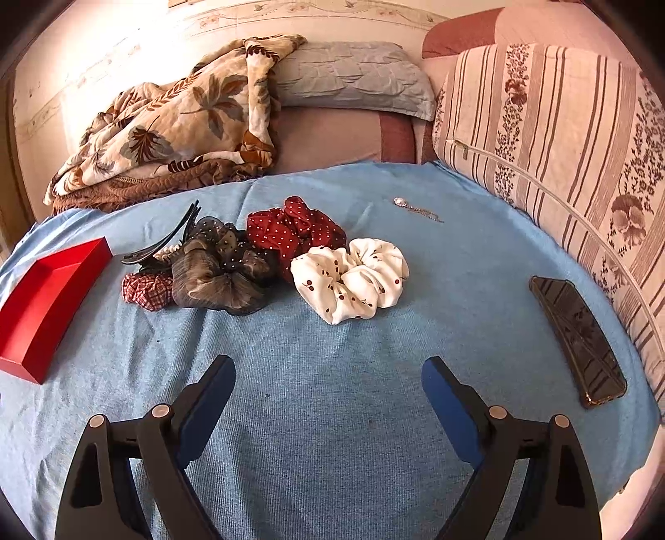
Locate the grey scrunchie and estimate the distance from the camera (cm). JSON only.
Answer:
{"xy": [220, 274], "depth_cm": 18.2}

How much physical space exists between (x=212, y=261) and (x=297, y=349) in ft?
0.300

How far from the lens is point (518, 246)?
279 millimetres

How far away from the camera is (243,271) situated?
191 millimetres

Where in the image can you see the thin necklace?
(416, 210)

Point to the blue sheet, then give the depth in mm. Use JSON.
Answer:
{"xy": [333, 416], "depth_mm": 137}

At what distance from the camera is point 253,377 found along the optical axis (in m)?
0.158

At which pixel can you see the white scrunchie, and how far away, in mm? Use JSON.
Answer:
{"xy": [353, 278], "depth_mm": 187}

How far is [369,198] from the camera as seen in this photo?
1.227 ft

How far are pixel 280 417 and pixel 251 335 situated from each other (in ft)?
0.234

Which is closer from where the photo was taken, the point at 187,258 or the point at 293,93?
the point at 187,258

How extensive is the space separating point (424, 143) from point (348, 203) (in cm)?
38.0

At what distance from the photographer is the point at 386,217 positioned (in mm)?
326

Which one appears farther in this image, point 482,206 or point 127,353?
point 482,206

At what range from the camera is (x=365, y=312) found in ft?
0.611

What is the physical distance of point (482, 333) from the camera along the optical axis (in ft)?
0.580

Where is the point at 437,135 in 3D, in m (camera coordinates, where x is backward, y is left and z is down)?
(-0.481, -0.257, -0.355)

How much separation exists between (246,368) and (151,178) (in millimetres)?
547

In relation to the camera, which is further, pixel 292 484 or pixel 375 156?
pixel 375 156

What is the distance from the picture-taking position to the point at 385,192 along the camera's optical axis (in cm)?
39.7

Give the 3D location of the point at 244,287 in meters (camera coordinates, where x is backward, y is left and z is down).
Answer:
(-0.189, 0.064, 0.000)
